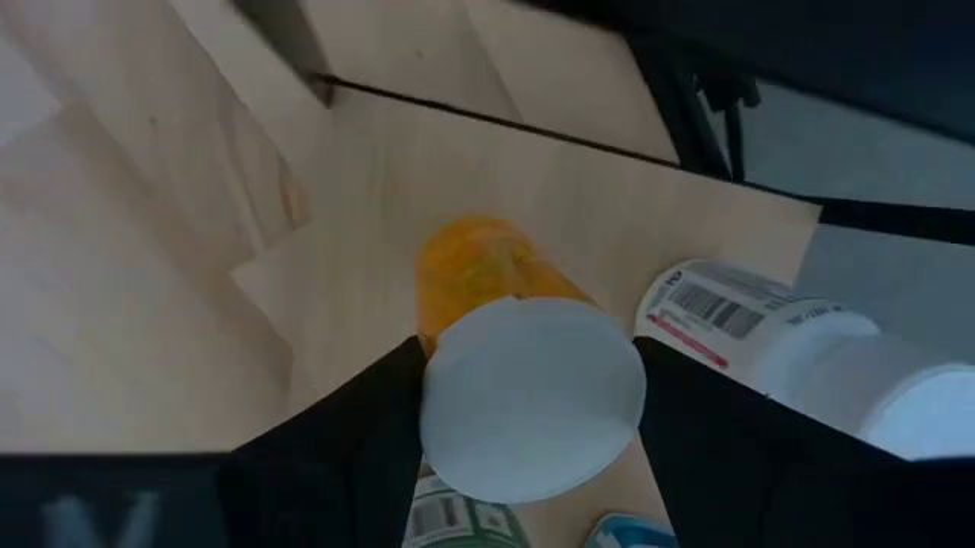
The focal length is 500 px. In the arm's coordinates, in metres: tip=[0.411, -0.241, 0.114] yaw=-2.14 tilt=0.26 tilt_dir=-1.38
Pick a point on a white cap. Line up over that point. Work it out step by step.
White cap: pixel (532, 399)
Spot straight below the gripper: (536, 364)
Error right in the picture ≈ -0.006 m
Error up in the picture ≈ 0.001 m
Picture right, in the arm's axes = (cos(yaw), sin(yaw)) = (cos(-2.14), sin(-2.14)) = (-0.539, -0.842)
Picture up, in the arm's axes = (-sin(yaw), cos(yaw)) = (0.842, -0.539)
Move = error right × picture right + error up × picture up = -0.006 × (-0.539, -0.842) + 0.001 × (0.842, -0.539) = (0.004, 0.005) m
Target = tip + move = (0.411, -0.241) + (0.004, 0.005) = (0.415, -0.236) m
Length of the move = √(0.004² + 0.005²) = 0.006 m
Lined up before moving (within 0.02 m)? 0.006 < 0.02, so yes
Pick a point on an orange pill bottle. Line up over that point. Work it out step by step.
Orange pill bottle: pixel (485, 277)
Spot straight below the gripper: (536, 364)
Error right in the picture ≈ -0.010 m
Error up in the picture ≈ 0.020 m
Picture right, in the arm's axes = (cos(yaw), sin(yaw)) = (cos(-2.14), sin(-2.14)) = (-0.539, -0.842)
Picture up, in the arm's axes = (-sin(yaw), cos(yaw)) = (0.842, -0.539)
Move = error right × picture right + error up × picture up = -0.010 × (-0.539, -0.842) + 0.020 × (0.842, -0.539) = (0.022, -0.002) m
Target = tip + move = (0.411, -0.241) + (0.022, -0.002) = (0.433, -0.243) m
Length of the move = √(0.022² + (-0.002)²) = 0.022 m
Lined up before moving (within 0.02 m)? 0.022 ≥ 0.02, so no
